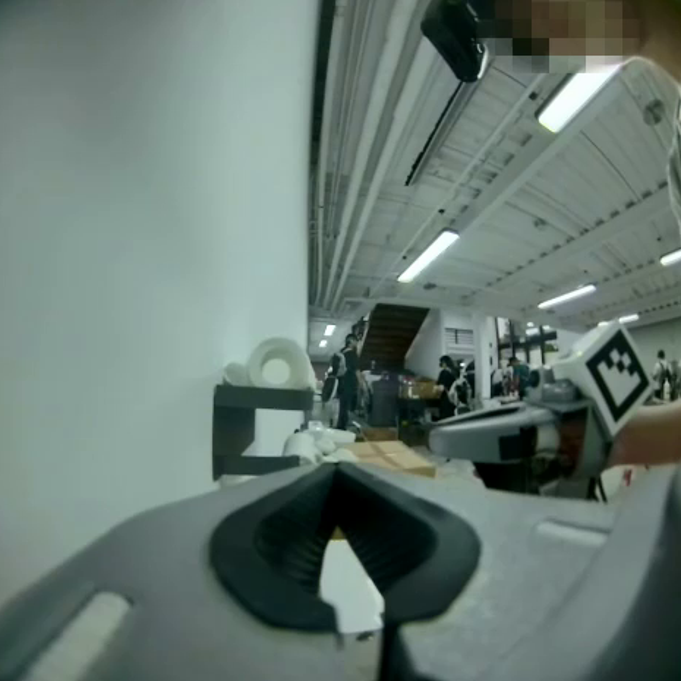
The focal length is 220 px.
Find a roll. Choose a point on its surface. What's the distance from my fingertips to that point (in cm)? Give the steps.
Where the fingertips would meet: at (341, 457), depth ≈ 11.0 cm
Roll: at (286, 350), depth ≈ 23.1 cm
Ahead = object depth − fingertip depth = 23.1 − 11.0 = 12.1 cm
Right of the fingertips ≈ -5.0 cm
Down from the fingertips ≈ -5.9 cm
Distance = √(ahead² + right² + down²) = √(12.1² + (-5.0)² + (-5.9)²) = 14.4 cm
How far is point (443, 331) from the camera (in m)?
3.549
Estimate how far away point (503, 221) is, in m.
1.793
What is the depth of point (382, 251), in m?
2.660
